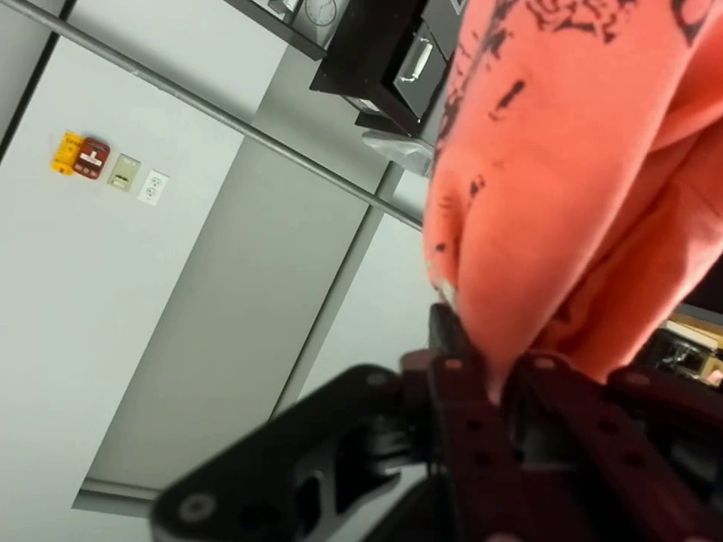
the spot at pixel (x=263, y=311) depth (centimetres): 240
Euclidean distance the spot at pixel (x=614, y=262) to the spot at pixel (x=99, y=425) (centimetres): 242
estimated 3D distance, the spot at pixel (x=263, y=311) to the spot at pixel (x=321, y=299) (centimetres): 27
measured depth of the spot at pixel (x=614, y=262) (centimetres): 15
